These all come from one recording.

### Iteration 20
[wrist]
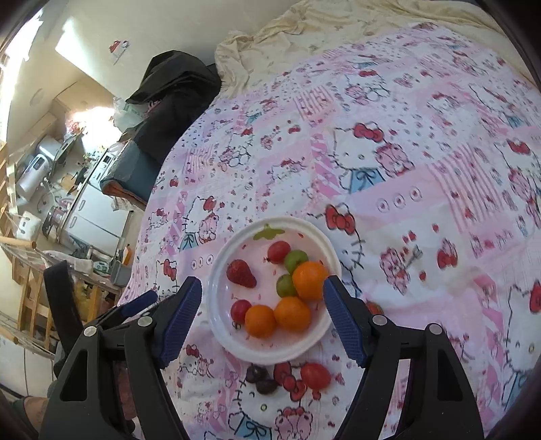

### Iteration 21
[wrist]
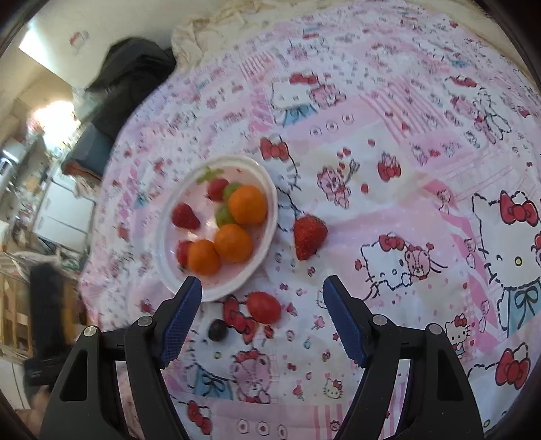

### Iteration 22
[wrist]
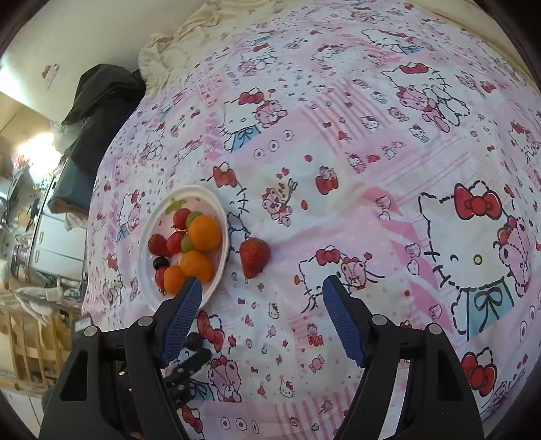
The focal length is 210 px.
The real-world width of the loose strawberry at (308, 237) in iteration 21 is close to 3.0 cm.
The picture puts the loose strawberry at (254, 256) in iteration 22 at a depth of 20.5 cm.
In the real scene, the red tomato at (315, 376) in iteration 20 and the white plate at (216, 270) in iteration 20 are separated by 21.0 cm, point to point.
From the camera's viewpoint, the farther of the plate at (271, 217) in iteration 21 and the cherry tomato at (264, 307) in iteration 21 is the plate.
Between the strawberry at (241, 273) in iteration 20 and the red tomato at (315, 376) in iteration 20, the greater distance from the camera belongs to the strawberry.
